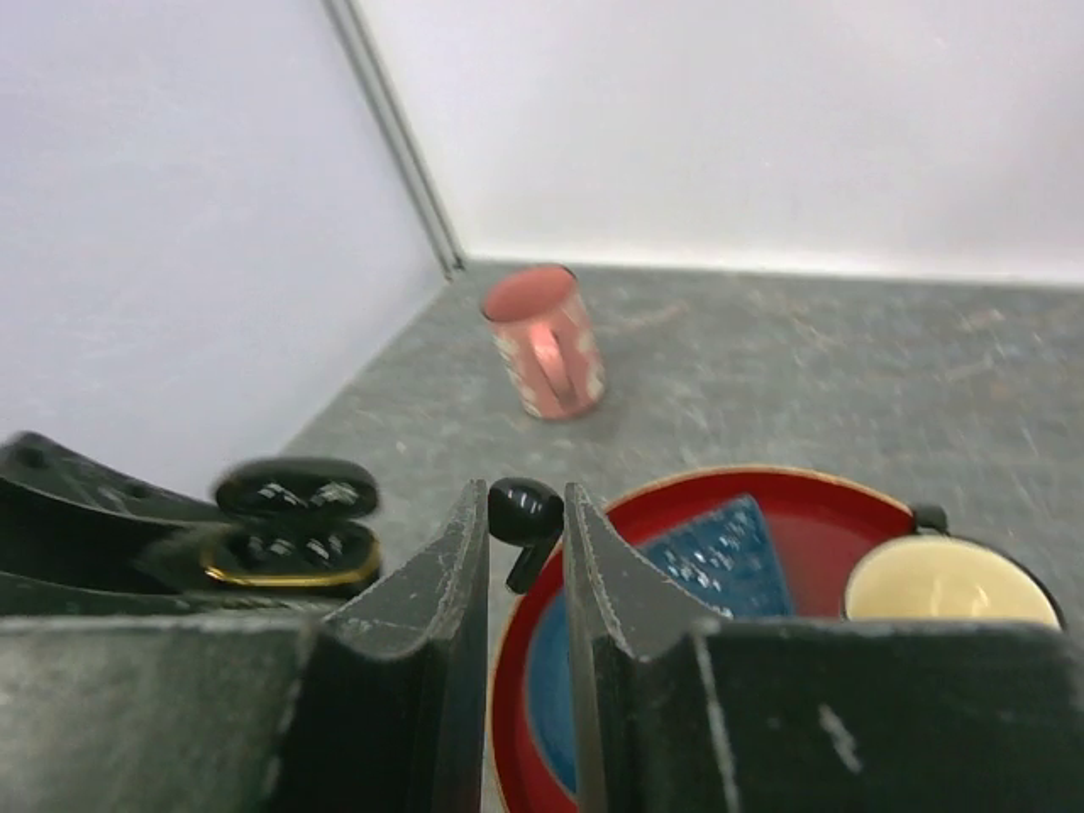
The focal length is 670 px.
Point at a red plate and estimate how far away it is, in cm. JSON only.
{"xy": [825, 520], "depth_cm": 44.9}
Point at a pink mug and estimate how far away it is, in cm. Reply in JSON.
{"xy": [536, 314], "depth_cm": 58.8}
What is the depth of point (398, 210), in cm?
89.7
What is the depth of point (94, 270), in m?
0.617
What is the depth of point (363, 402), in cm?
74.2
